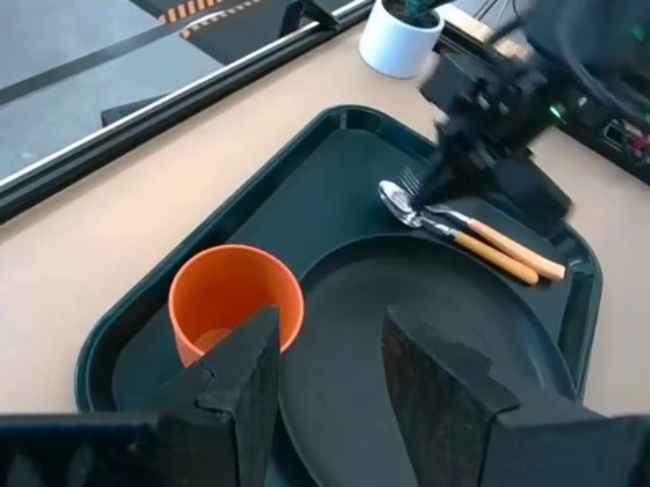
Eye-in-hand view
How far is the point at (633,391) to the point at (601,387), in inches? 1.4 inches
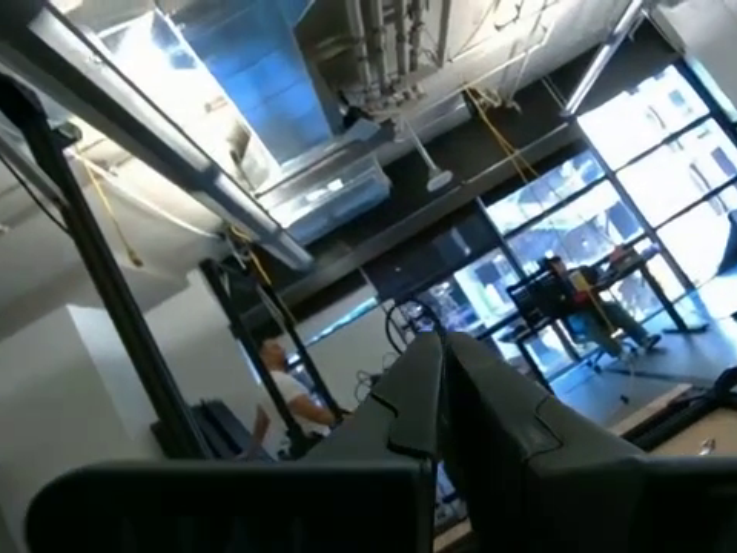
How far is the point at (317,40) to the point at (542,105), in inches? 117.0 inches
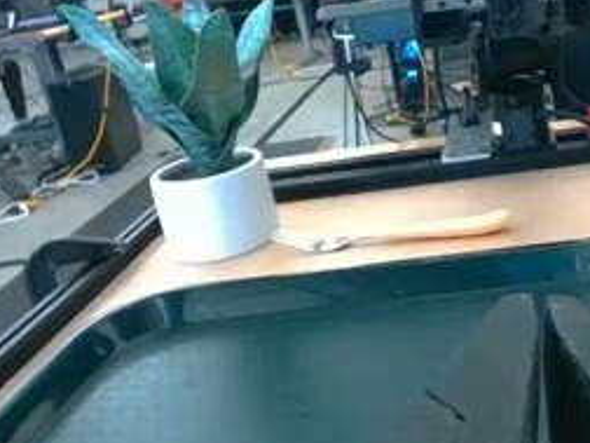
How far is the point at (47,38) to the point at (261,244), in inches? 155.5 inches
